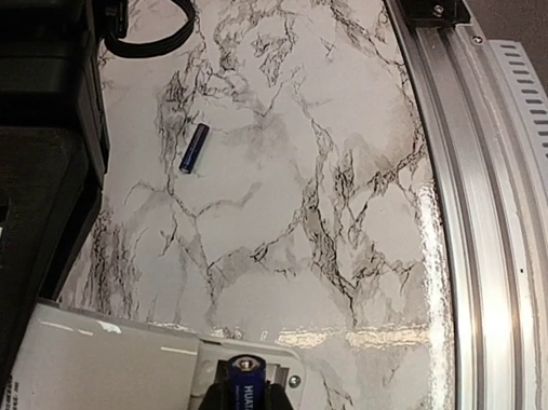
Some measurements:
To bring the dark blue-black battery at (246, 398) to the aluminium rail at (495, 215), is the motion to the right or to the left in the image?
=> Right
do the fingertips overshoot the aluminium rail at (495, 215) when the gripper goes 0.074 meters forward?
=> No
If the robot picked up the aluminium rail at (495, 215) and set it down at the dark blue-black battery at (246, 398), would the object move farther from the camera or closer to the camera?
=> Closer
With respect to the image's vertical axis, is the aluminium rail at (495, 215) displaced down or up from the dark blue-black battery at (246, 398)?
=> Up
